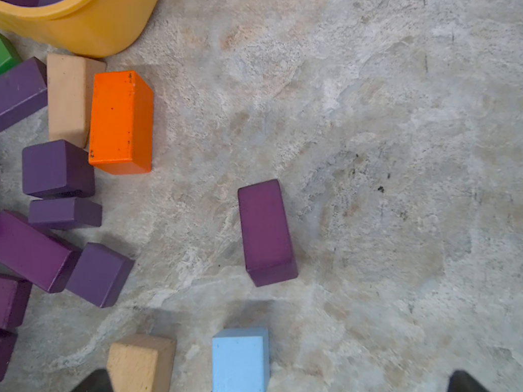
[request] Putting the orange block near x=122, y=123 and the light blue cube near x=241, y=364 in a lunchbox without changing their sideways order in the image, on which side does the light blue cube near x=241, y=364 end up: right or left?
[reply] right
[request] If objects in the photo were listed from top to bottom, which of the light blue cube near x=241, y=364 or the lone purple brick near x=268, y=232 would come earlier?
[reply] the lone purple brick
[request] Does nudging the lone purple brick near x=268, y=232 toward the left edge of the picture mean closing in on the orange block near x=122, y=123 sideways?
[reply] yes
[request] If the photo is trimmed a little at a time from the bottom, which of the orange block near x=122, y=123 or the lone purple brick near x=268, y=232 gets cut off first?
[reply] the lone purple brick
